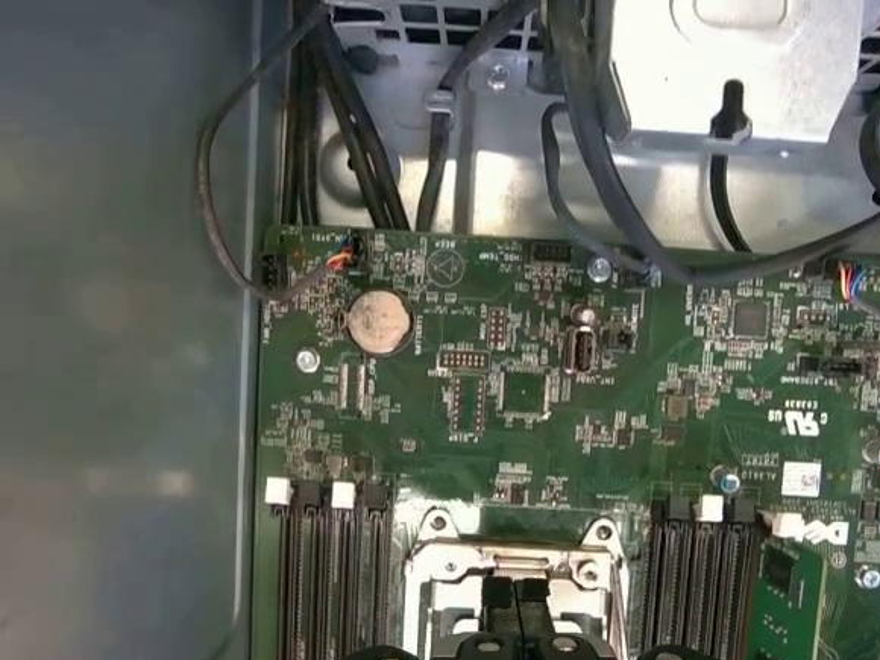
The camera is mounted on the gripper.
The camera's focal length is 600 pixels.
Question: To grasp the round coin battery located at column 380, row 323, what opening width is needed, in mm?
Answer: Approximately 21 millimetres.

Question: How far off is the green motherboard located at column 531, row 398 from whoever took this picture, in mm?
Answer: Roughly 201 millimetres.

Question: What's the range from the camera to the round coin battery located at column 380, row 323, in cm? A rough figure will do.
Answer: 19 centimetres or so.

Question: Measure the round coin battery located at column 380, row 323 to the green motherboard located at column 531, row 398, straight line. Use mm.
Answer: 55 millimetres or so.

